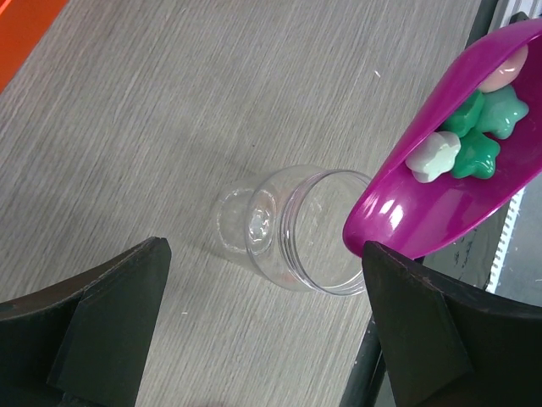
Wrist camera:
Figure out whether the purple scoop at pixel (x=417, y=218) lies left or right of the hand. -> Right.
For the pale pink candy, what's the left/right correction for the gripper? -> 9.8cm right.
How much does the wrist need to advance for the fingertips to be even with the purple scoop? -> 0.9cm.
